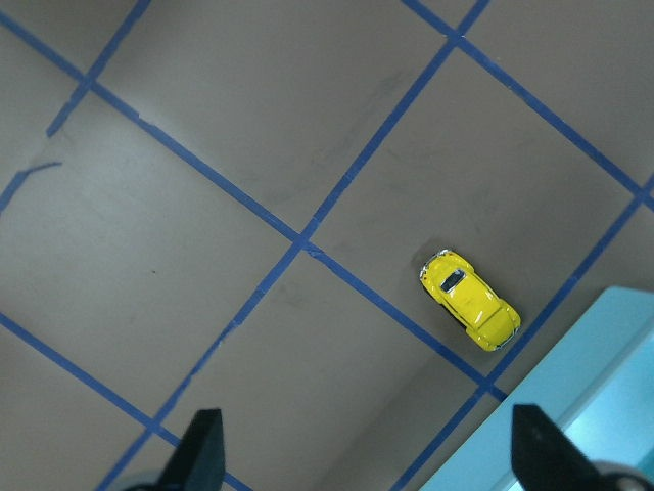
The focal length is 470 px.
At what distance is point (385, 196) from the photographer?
1.498 feet

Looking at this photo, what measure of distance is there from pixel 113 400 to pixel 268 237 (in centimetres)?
22.7

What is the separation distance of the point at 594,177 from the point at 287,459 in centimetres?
41.7

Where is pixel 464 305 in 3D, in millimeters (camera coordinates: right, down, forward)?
(121, 58, 437)

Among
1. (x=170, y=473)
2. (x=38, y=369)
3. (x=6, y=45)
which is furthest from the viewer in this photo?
(x=38, y=369)

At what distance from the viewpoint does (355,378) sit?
47.8 centimetres

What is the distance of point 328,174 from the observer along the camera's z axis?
452 millimetres

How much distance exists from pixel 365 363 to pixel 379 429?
0.072 meters

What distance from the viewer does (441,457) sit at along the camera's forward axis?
1.609 feet

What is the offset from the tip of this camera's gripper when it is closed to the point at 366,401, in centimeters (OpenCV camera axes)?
(2.3, 10.2, 32.2)

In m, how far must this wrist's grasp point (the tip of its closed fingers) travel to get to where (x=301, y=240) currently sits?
0.309

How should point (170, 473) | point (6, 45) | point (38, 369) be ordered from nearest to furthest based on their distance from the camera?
point (170, 473) → point (6, 45) → point (38, 369)

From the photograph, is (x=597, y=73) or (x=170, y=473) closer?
(x=170, y=473)

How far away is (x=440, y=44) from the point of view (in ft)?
1.443

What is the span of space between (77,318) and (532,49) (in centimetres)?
50.9

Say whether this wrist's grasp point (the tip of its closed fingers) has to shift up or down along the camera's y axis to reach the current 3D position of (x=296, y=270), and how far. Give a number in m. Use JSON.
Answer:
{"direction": "up", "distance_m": 0.032}

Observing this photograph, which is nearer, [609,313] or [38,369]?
[609,313]

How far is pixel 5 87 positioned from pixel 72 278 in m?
0.188

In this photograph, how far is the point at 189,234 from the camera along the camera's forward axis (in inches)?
17.96

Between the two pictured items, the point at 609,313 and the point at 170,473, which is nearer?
the point at 170,473

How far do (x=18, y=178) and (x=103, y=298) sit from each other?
0.451 feet

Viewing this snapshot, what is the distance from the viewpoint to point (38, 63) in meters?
0.434

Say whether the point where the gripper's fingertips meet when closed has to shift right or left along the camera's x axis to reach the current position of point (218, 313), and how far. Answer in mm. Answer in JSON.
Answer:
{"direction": "left", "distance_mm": 124}

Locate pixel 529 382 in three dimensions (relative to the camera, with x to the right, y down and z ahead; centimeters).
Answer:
(19.3, 13.7, 46.2)

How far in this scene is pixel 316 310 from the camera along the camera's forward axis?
0.468m

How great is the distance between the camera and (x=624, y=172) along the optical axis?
458 mm

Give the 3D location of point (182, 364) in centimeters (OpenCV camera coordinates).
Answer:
(-15.1, 12.2, 47.1)
